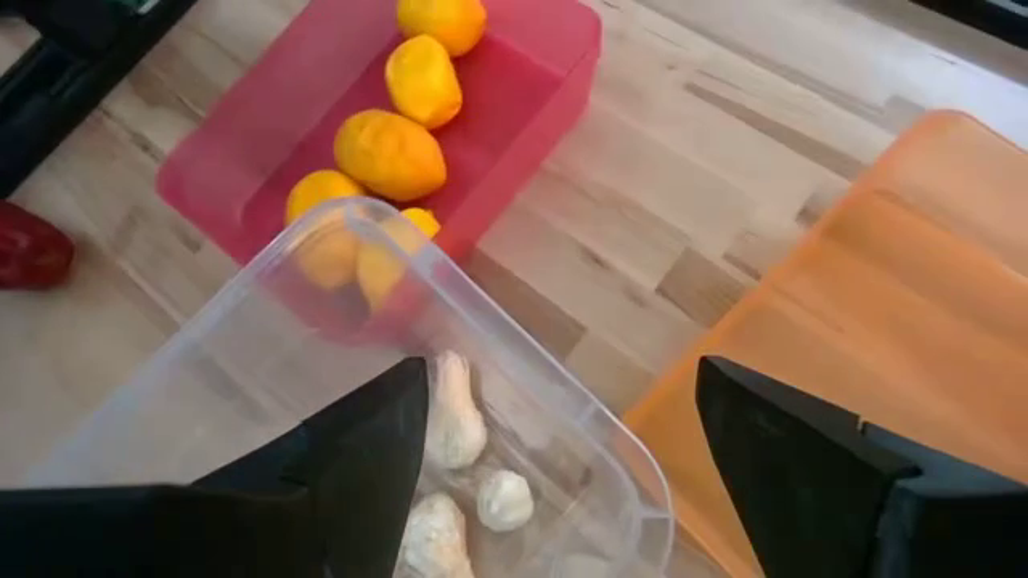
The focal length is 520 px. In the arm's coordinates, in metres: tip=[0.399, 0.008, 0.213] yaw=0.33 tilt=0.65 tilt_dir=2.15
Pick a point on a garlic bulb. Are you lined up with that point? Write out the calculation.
Garlic bulb: at (505, 503)
Spot straight below the gripper: (594, 401)
Offset right in the picture ≈ -0.059 m
Offset up in the picture ≈ -0.049 m
Picture right, in the arm's axes = (cos(yaw), sin(yaw)) = (cos(0.33), sin(0.33)) = (0.946, 0.324)
Picture up, in the arm's axes = (-sin(yaw), cos(yaw)) = (-0.324, 0.946)
Move = offset right * picture right + offset up * picture up = -0.059 * (0.946, 0.324) + (-0.049) * (-0.324, 0.946) = (-0.040, -0.065) m
Goal = tip + move = (0.399, 0.008) + (-0.040, -0.065) = (0.359, -0.057) m
Length of the move = sqrt((-0.040)^2 + (-0.065)^2) = 0.076 m
Lined up (within 0.02 m)? 0.076 >= 0.02, so no
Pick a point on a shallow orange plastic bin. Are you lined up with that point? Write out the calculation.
Shallow orange plastic bin: at (884, 320)
Spot straight below the gripper: (594, 401)
Offset right in the picture ≈ 0.165 m
Offset up in the picture ≈ 0.056 m
Picture right, in the arm's axes = (cos(yaw), sin(yaw)) = (cos(0.33), sin(0.33)) = (0.946, 0.324)
Picture up, in the arm's axes = (-sin(yaw), cos(yaw)) = (-0.324, 0.946)
Move = offset right * picture right + offset up * picture up = 0.165 * (0.946, 0.324) + 0.056 * (-0.324, 0.946) = (0.138, 0.106) m
Goal = tip + move = (0.399, 0.008) + (0.138, 0.106) = (0.537, 0.114) m
Length of the move = sqrt(0.138^2 + 0.106^2) = 0.174 m
Lined up (within 0.02 m)? 0.174 >= 0.02, so no
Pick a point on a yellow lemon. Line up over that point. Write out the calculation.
Yellow lemon: at (423, 82)
Spot straight below the gripper: (594, 401)
Offset right in the picture ≈ -0.111 m
Offset up in the picture ≈ 0.215 m
Picture right, in the arm's axes = (cos(yaw), sin(yaw)) = (cos(0.33), sin(0.33)) = (0.946, 0.324)
Picture up, in the arm's axes = (-sin(yaw), cos(yaw)) = (-0.324, 0.946)
Move = offset right * picture right + offset up * picture up = -0.111 * (0.946, 0.324) + 0.215 * (-0.324, 0.946) = (-0.175, 0.167) m
Goal = tip + move = (0.399, 0.008) + (-0.175, 0.167) = (0.224, 0.175) m
Length of the move = sqrt((-0.175)^2 + 0.167^2) = 0.242 m
Lined up before moving (within 0.02 m)? 0.242 >= 0.02, so no
